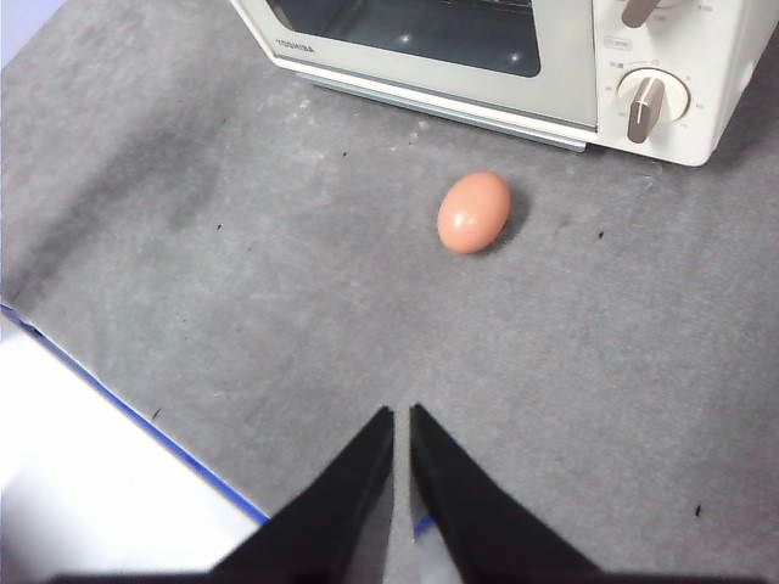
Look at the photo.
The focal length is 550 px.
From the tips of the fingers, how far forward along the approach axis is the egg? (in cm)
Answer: 23.9 cm
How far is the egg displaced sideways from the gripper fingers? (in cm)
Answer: 4.8 cm to the right
